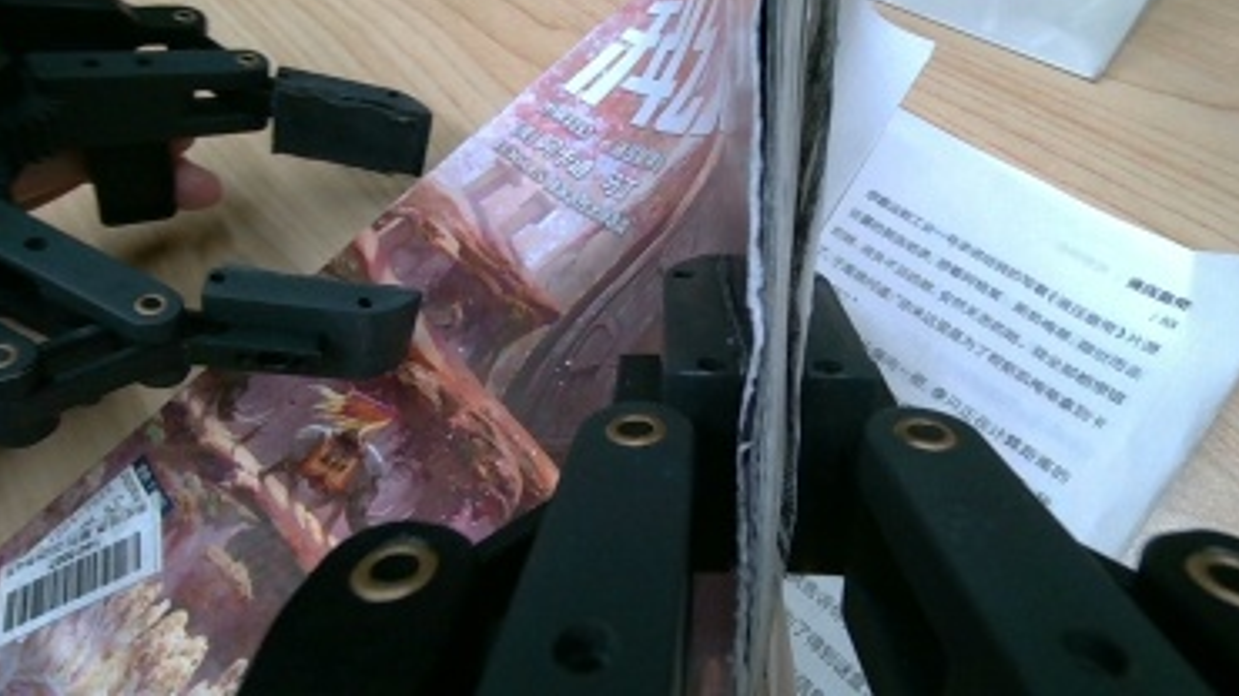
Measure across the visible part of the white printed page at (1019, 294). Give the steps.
Physical span ≈ 9.5 cm
Edge pixels: (849, 184), (1209, 417)
Span in pixels = √((1209 - 849)² + (417 - 184)²) = 429 px
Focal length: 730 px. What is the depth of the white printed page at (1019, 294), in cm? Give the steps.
Depth = focal length × physical span / span in pixels = 730 × 9.5 / 429 = 16.2 cm
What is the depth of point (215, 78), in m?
0.181
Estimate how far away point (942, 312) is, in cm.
17.1
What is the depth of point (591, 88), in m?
0.225
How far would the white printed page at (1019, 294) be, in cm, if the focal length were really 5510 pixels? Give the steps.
Depth = focal length × physical span / span in pixels = 5510 × 9.5 / 429 = 122.0 cm
